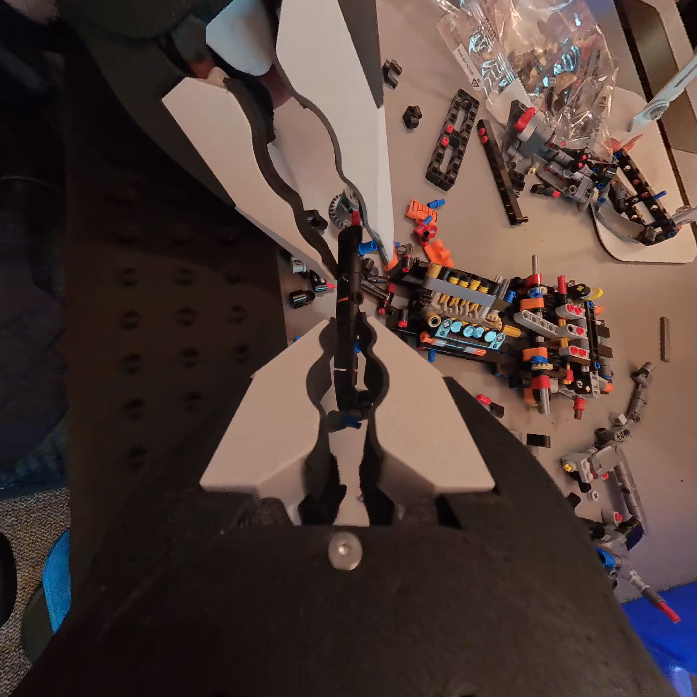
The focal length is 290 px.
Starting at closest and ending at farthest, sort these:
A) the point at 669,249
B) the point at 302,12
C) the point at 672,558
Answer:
the point at 302,12
the point at 672,558
the point at 669,249

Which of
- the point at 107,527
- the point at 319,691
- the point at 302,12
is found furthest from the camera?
the point at 107,527

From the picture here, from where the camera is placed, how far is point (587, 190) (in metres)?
0.280

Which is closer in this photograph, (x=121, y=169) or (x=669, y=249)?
(x=121, y=169)

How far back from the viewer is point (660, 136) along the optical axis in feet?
1.212

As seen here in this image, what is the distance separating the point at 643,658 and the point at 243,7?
0.196 metres

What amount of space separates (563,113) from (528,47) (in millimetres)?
65

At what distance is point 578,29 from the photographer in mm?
242

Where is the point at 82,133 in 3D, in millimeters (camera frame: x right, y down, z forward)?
(-136, -110, 149)

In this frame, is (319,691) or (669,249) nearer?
(319,691)

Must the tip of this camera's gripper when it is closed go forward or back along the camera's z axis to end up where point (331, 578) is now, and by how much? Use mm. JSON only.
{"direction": "back", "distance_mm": 106}

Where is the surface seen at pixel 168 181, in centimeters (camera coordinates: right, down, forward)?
(-9.6, -9.0, 15.7)

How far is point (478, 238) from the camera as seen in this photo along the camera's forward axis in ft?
0.812

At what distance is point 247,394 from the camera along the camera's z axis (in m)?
0.087

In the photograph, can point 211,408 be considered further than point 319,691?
Yes

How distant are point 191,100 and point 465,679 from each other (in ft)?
0.545

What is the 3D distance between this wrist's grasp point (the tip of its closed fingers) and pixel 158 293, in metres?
0.096

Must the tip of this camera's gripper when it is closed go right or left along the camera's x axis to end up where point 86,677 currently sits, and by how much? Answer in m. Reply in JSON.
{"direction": "left", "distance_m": 0.034}

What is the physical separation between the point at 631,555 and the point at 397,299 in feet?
0.910

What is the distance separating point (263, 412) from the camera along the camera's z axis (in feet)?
0.265

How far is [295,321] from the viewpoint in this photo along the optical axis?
7.31 inches

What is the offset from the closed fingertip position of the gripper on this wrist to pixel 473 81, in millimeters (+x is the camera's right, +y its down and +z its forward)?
(110, -221, 106)

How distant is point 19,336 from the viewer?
0.678ft

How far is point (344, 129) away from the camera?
114 mm

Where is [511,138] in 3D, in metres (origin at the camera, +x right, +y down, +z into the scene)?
(0.155, -0.200, 0.278)

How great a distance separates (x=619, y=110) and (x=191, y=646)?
1.845 ft

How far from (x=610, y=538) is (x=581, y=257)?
240 mm
